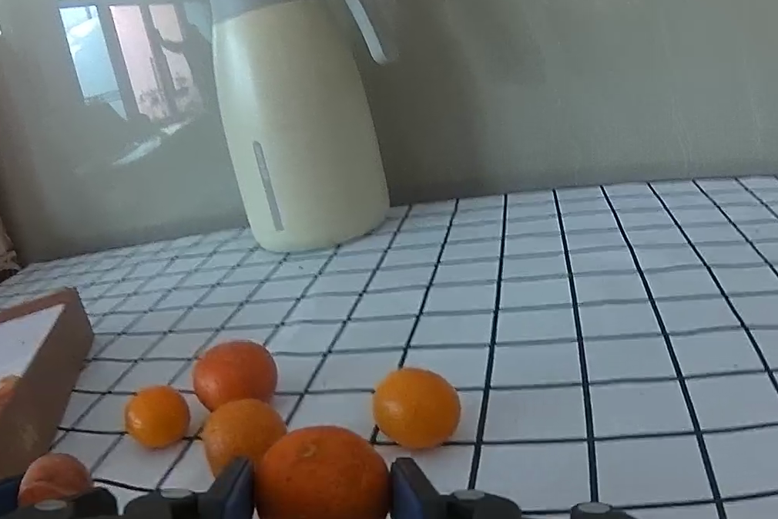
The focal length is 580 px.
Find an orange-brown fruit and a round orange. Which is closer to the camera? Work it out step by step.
Orange-brown fruit: pixel (231, 372), depth ≈ 27.3 cm
Round orange: pixel (321, 483), depth ≈ 12.3 cm
Depths: 12.3 < 27.3
Answer: round orange
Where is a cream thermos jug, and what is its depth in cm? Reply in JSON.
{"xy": [296, 114], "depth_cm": 44.3}
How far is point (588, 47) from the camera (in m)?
0.450
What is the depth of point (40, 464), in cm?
19.8
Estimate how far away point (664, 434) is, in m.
0.199
